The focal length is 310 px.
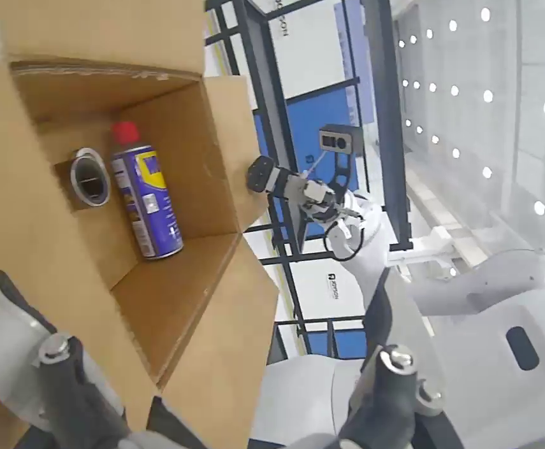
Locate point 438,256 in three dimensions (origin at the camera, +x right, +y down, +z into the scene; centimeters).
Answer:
(271.1, 52.8, 522.5)

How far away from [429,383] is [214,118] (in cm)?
40.6

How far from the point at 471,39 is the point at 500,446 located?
6.236 m

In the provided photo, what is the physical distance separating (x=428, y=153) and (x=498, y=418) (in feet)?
21.647

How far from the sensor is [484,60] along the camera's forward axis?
4.879 meters

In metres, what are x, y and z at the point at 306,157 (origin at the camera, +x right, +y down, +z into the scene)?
(0.346, -0.693, 3.341)

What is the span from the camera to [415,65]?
5.978 metres

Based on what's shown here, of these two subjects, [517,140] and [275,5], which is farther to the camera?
[517,140]

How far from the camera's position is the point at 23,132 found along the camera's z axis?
14.4 cm

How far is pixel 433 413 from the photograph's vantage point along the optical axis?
7.6 cm

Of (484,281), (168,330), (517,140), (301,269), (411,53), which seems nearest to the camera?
(168,330)

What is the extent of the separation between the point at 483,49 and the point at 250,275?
6007 mm

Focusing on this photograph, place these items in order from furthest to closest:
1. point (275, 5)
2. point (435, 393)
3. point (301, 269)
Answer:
point (301, 269), point (275, 5), point (435, 393)

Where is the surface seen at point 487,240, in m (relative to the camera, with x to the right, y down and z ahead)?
(3.371, 0.256, 5.077)

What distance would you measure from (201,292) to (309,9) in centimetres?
315.3

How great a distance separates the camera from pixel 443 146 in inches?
234.80

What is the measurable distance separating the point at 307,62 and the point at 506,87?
3.332 m

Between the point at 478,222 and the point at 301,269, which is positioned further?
the point at 478,222

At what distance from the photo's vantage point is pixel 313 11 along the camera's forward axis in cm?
280.3

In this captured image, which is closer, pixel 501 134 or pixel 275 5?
pixel 275 5

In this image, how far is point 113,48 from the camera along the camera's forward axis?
225 mm

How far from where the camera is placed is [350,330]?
327.5cm

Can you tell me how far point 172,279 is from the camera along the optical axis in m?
0.369
